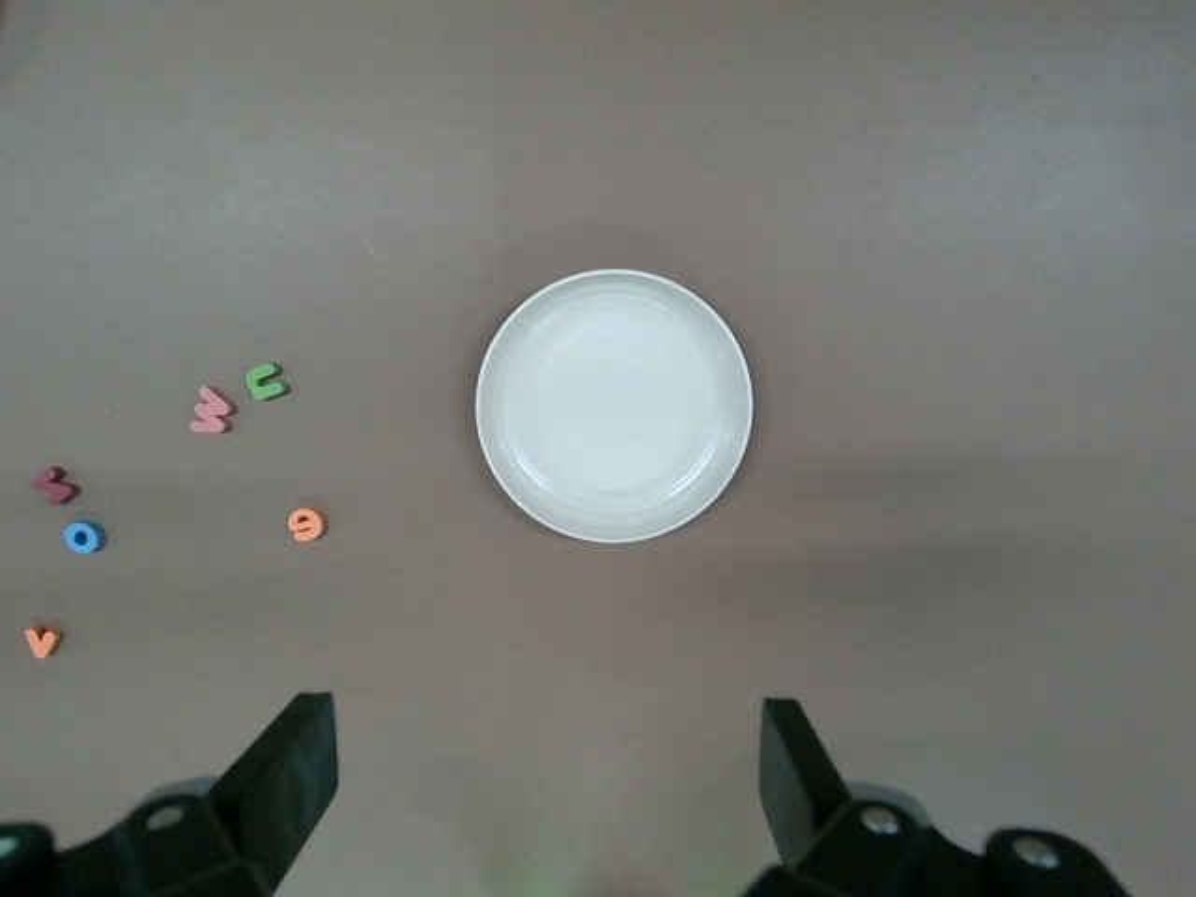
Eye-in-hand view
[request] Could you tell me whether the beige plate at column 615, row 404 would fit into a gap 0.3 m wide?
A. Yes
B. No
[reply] A
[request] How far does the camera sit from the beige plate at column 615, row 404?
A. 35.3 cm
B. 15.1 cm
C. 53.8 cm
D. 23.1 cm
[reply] C
